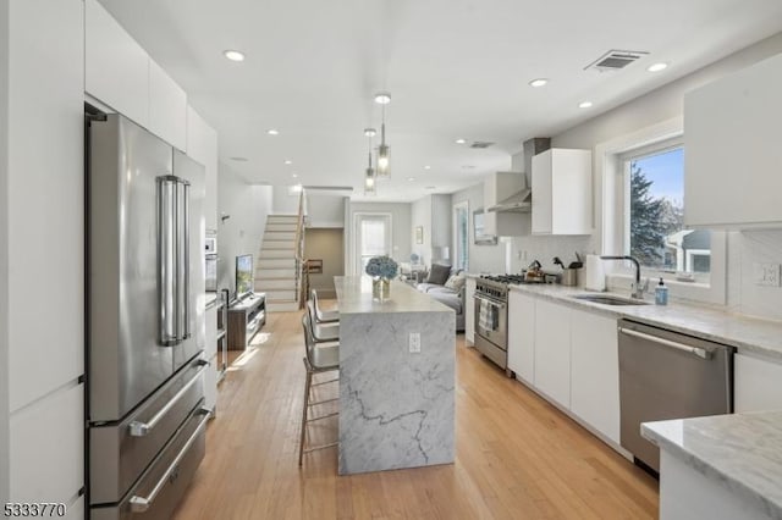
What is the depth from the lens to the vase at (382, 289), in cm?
299.8
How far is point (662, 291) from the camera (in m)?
2.803
